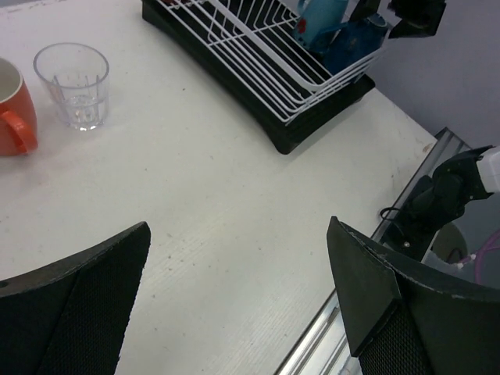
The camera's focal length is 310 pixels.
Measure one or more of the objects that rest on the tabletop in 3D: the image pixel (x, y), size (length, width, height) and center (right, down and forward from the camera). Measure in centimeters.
clear plastic cup: [74, 75]; [8.1, 7.4, 8.6]; [-23.5, -13.2, 42.1] cm

